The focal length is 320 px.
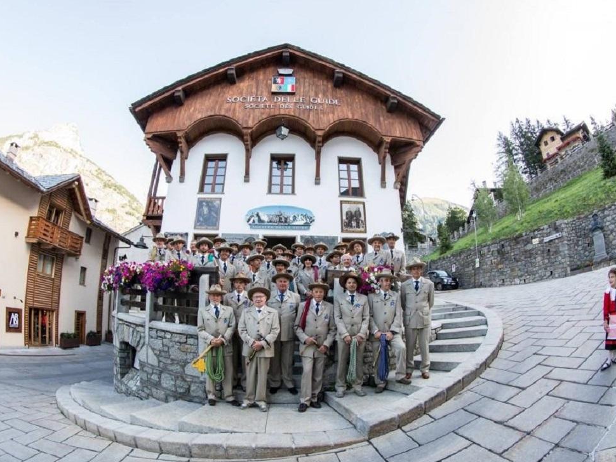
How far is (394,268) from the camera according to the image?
747 centimetres

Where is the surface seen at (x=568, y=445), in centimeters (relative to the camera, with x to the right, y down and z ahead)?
(256, 211, 322)

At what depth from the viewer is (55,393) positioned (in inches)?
336

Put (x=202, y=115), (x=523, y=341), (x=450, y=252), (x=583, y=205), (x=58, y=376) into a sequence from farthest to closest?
(x=450, y=252)
(x=583, y=205)
(x=202, y=115)
(x=58, y=376)
(x=523, y=341)

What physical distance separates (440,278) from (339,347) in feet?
66.9

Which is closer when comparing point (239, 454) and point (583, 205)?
point (239, 454)

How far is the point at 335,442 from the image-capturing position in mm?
4071

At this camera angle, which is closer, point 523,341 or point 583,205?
point 523,341

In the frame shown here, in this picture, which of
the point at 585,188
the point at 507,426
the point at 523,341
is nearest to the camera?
the point at 507,426

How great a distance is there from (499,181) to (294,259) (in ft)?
119

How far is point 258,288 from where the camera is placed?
5.70 m

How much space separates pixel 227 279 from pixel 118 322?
367 centimetres

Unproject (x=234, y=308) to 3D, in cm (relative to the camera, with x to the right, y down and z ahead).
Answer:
(-139, 147, 608)

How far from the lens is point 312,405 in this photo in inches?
211

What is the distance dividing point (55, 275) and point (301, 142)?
16562 mm

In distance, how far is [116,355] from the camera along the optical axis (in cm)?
853

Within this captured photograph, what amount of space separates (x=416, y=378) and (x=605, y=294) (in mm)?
3193

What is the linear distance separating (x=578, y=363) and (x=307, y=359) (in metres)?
4.03

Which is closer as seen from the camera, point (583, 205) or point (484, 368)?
point (484, 368)

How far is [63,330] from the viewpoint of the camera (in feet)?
62.2

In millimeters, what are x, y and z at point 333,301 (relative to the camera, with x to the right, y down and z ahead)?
(480, 1321, 6091)

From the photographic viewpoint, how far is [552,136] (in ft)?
167

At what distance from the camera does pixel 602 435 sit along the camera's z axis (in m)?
3.20
